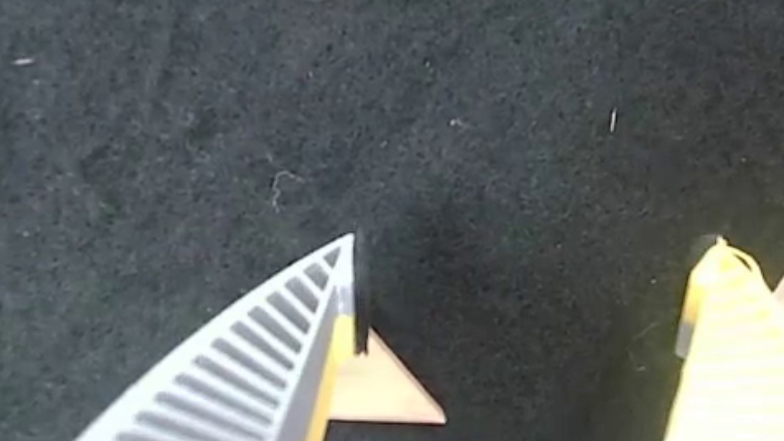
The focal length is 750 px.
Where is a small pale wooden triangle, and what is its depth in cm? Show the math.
Location: (377, 392)
Edge pixels: (387, 422), (389, 351)
Size in the image = √((389 - 387)² + (422 - 351)²) = 71 px
Actual size ≈ 1.4 cm
Distance from the camera = focal length · actual size / size in the image = 750 · 1.4 / 71 = 14.8 cm
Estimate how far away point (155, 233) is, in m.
0.142
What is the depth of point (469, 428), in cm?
15.1
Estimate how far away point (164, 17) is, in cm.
14.1
